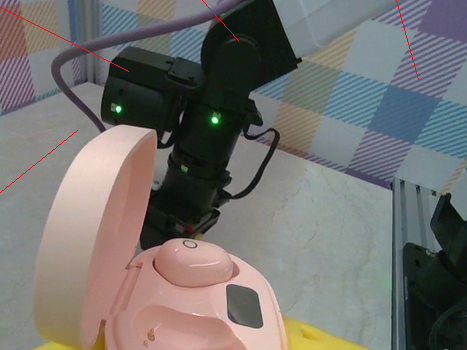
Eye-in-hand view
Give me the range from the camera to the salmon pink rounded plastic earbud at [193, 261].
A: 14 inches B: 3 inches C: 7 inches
B
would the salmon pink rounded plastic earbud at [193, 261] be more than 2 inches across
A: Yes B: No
B
